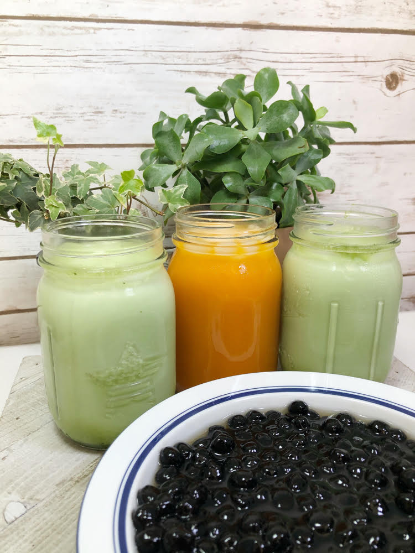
- Guess how far the glass jar with orange drink at column 225, row 292 is from the lens. Answer in centimeters. Number only.
= 39.9
- Which has the larger distance to the camera, the mason jar at column 105, row 323 or the jade plant at column 242, row 149?
= jade plant
- What is the range offset of the terracotta pot at column 283, row 243 behind the jar rim at column 103, row 220 (centimeters)? Number only.
= 10.0
- Tell me the distance from the camera to the spot at pixel column 114, row 320. Answer in centimeters. Number only.
= 35.6
- Length of the straight line joining the jade plant at column 242, row 149 and the jar rim at column 103, row 220 (centimeters)? Number only.
= 11.3
- What depth would a depth sensor at the camera report for the spot at pixel column 383, row 343 (centimeters)? Number only.
= 42.3
- Of the two, the spot at pixel column 9, row 78 and the spot at pixel column 159, row 349, which one is farther back?
= spot at pixel column 9, row 78
- I need the actual distance from the terracotta pot at column 283, row 243 to the glass jar with orange drink at column 225, row 292, not the on-screen one. Answer in centimeters. Number only.
= 10.8
